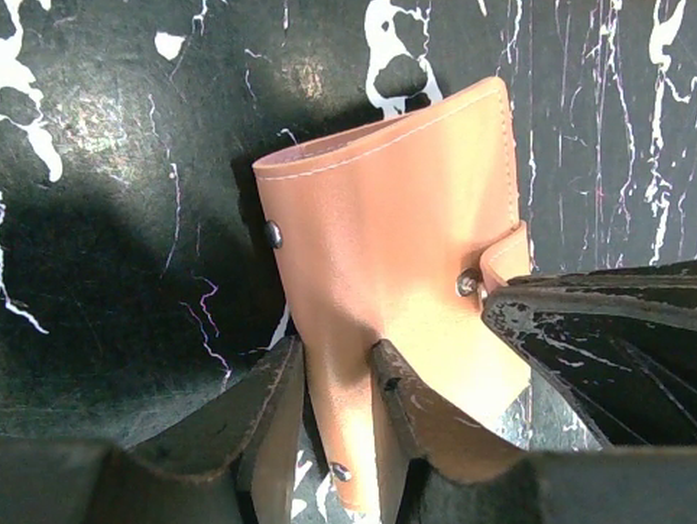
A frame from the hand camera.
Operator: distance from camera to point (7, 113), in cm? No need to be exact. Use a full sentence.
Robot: The z-distance from the camera to point (7, 113) is 10 cm.
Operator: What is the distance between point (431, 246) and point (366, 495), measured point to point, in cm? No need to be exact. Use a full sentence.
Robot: Measured in 3D, the distance from point (431, 246) to point (366, 495) is 7 cm.
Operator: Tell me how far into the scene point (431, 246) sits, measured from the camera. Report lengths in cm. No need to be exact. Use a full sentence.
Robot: Seen from the camera, point (431, 246) lies at a depth of 15 cm.
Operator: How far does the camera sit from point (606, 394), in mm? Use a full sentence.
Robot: From the lens, point (606, 394) is about 130 mm away.
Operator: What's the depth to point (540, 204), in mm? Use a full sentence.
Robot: Point (540, 204) appears at a camera distance of 197 mm.
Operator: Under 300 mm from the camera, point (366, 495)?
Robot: Yes.
